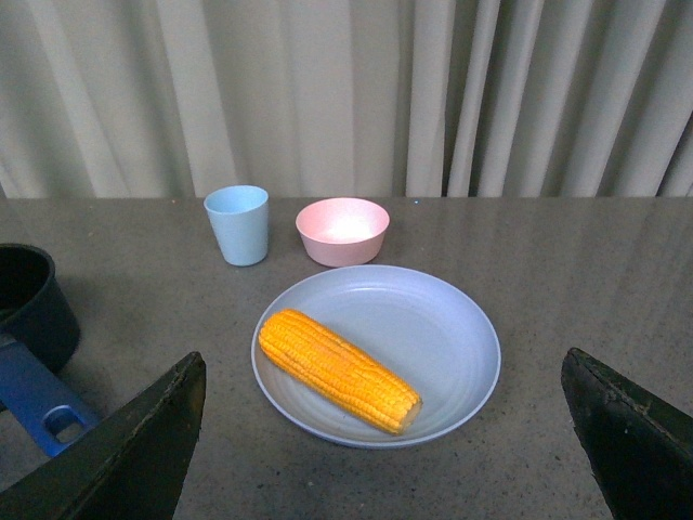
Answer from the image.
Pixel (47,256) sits 428 millimetres from the camera.
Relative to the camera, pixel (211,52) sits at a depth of 585 millimetres.
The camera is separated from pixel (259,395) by 386 millimetres.
